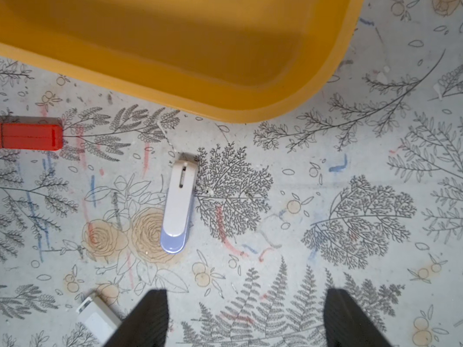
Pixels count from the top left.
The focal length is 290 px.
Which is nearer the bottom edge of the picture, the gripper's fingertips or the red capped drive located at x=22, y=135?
The gripper's fingertips are nearer the bottom of the picture than the red capped drive located at x=22, y=135.
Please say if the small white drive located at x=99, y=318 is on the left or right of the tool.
Left, that's it.
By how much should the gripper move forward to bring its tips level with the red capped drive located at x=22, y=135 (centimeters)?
Roughly 11.6 centimeters.
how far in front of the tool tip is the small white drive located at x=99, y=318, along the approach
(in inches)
Close to 2.7 inches.
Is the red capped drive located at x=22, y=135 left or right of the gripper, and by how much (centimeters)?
Best guess: 15.6 centimeters to the left.
